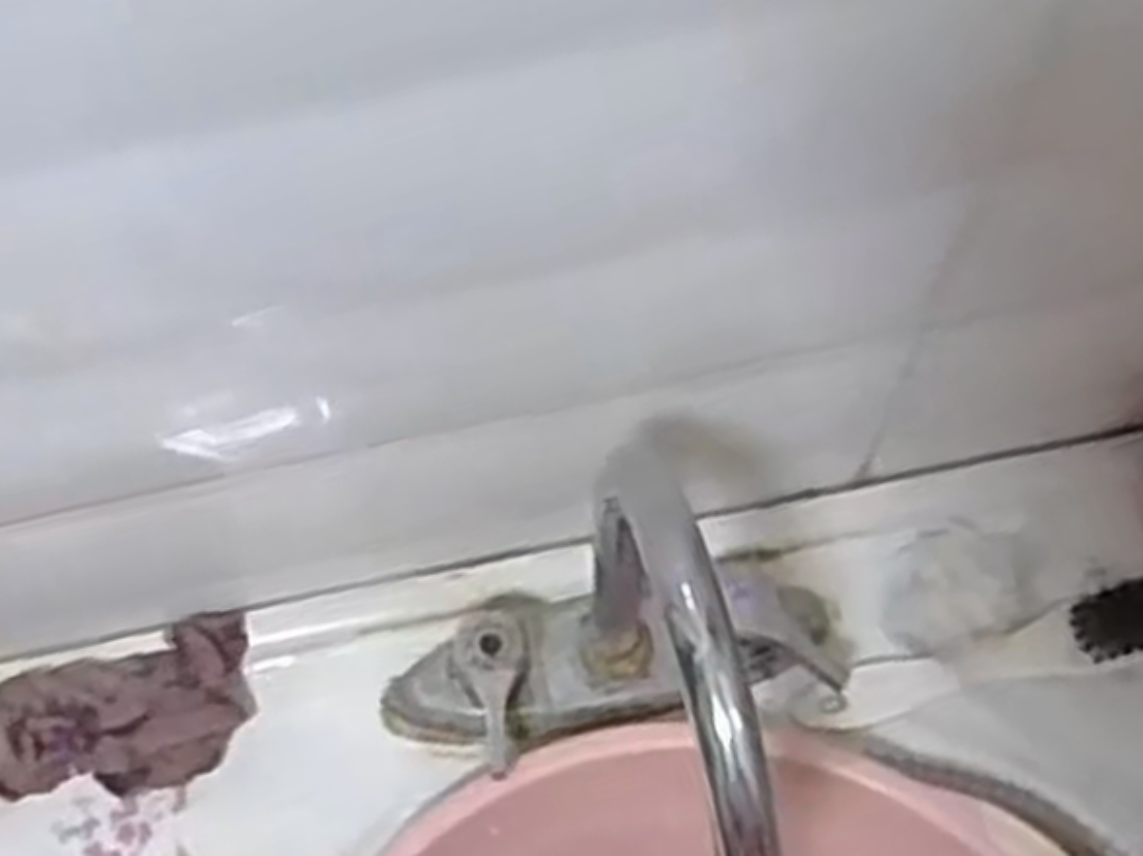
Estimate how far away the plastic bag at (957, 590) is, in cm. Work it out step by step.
Edge pixels: (883, 597), (1034, 596)
Real span ≈ 6.4 cm
Span in pixels = √((1034 - 883)² + (597 - 596)²) = 151 px
Focal length ≈ 1510 px
Depth = focal length · real span / span in pixels = 1510 · 6.4 / 151 = 64.0 cm
